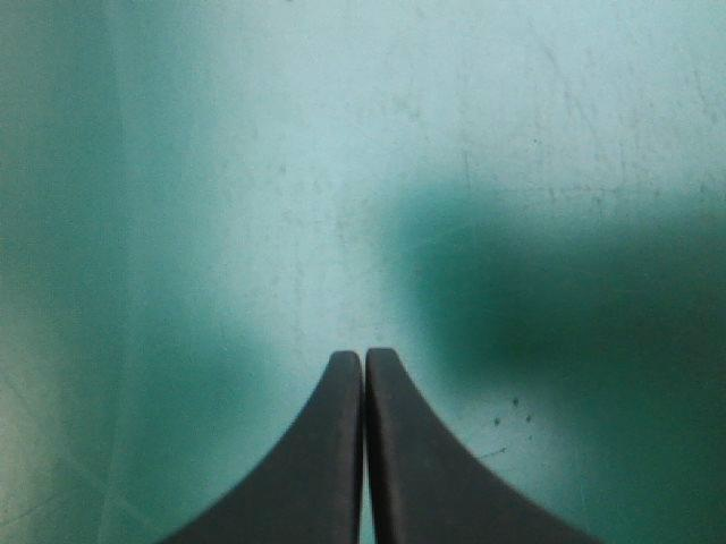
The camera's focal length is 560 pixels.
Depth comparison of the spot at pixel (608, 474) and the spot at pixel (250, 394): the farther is the spot at pixel (608, 474).
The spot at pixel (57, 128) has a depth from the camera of 230 millimeters.
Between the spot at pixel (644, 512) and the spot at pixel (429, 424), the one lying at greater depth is the spot at pixel (644, 512).
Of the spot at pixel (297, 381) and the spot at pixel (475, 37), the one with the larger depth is the spot at pixel (475, 37).
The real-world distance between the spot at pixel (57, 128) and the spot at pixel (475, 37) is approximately 200 millimeters.
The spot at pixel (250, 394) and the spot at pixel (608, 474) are 175 millimeters apart.
